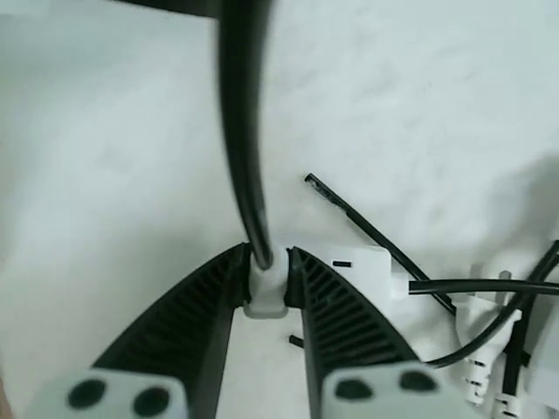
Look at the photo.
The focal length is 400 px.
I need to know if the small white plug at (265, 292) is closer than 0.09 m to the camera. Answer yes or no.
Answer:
no
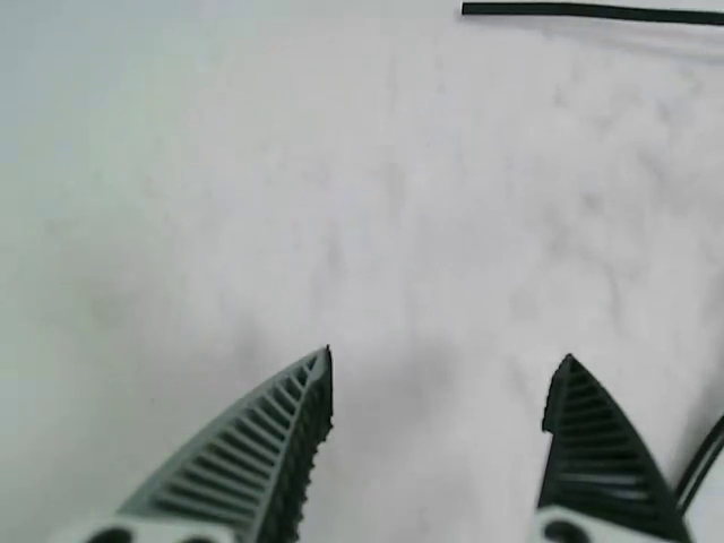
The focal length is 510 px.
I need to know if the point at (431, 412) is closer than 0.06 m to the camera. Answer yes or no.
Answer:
no
